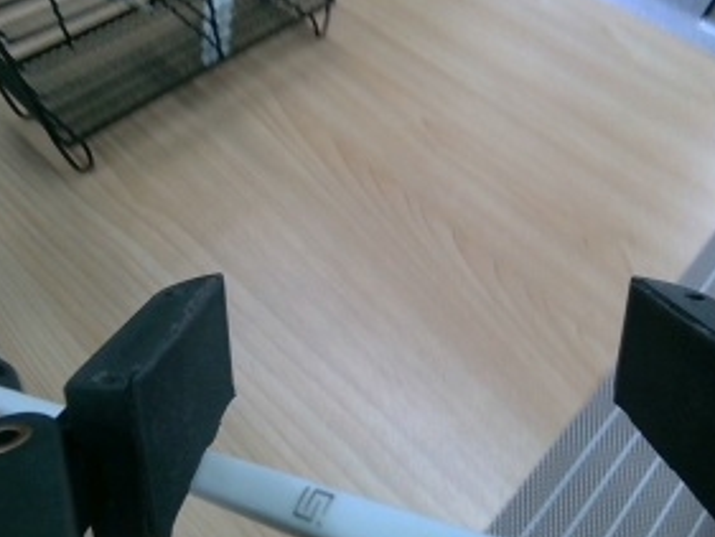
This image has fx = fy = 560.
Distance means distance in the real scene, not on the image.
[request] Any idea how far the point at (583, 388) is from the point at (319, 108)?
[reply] The distance separating the point at (583, 388) and the point at (319, 108) is roughly 9.1 inches.
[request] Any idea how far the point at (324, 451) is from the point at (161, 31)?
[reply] The distance separating the point at (324, 451) and the point at (161, 31) is roughly 12.5 inches.
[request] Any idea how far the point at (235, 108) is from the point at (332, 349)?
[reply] The distance separating the point at (235, 108) and the point at (332, 349) is roughly 7.1 inches.
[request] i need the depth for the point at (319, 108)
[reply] Relative to the camera, the point at (319, 108) sits at a depth of 14.2 inches.
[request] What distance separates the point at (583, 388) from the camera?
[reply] The distance between the lens and the point at (583, 388) is 10.1 inches.
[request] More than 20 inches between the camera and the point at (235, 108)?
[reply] no
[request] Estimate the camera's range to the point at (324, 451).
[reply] The point at (324, 451) sits 9.4 inches from the camera.
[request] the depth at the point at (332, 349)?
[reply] As far as I can tell, the point at (332, 349) is 10.5 inches from the camera.
